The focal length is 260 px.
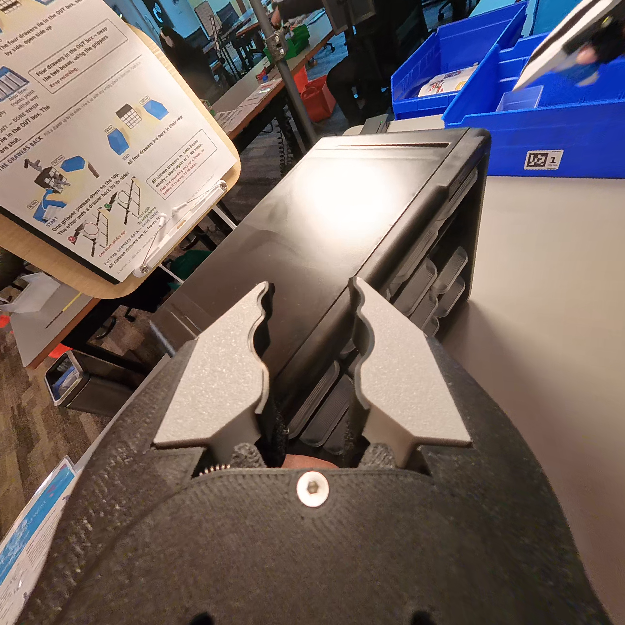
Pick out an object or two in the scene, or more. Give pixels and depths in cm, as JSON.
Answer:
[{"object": "blue bin", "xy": [541, 135], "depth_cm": 35.5}, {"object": "wooden board", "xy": [219, 138], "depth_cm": 44.2}, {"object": "black cabinet", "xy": [338, 202], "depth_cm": 20.0}]

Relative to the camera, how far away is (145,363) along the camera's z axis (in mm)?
1948

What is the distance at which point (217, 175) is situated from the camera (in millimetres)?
451

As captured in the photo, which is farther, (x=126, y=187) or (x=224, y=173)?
(x=224, y=173)

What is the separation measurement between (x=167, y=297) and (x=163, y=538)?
2.210m

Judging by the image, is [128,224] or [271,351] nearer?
[271,351]

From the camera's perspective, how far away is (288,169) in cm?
245.3

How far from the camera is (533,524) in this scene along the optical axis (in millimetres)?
49

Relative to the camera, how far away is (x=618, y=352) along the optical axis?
0.846 ft

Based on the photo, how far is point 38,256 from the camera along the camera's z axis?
34.0 cm

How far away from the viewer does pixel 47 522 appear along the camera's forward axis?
0.419 meters

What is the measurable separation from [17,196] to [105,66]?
0.203 m

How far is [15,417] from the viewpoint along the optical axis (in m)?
2.252

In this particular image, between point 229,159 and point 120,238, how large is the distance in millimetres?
222

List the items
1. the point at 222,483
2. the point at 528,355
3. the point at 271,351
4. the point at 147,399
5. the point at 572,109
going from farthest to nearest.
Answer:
the point at 572,109, the point at 528,355, the point at 271,351, the point at 147,399, the point at 222,483

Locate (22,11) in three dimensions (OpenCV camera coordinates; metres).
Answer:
(-0.342, -0.355, 0.309)

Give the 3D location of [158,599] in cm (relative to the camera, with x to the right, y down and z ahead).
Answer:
(-2.3, 4.2, 3.8)

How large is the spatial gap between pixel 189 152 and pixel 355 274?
41.3 centimetres
